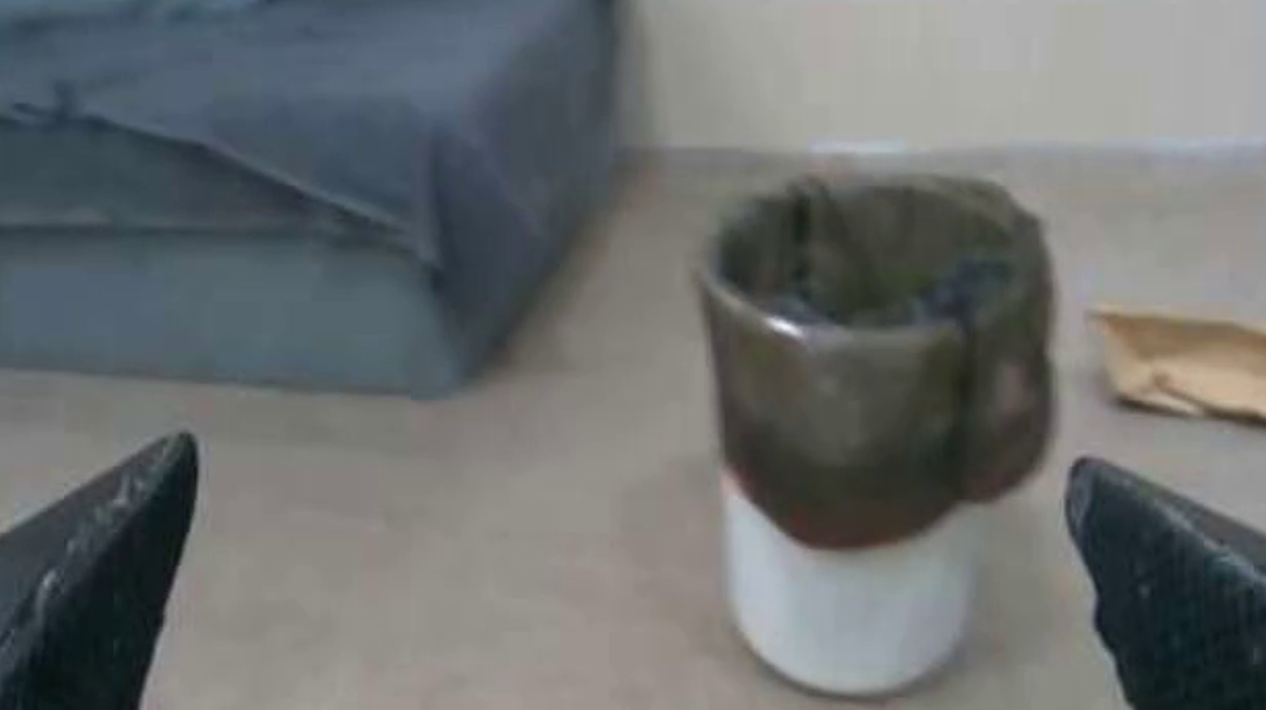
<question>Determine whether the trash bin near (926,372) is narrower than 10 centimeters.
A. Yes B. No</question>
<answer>B</answer>
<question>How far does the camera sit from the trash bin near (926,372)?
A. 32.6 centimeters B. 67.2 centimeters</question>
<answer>B</answer>
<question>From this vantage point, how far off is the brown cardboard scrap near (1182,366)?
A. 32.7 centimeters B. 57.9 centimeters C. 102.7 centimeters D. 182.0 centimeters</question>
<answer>C</answer>
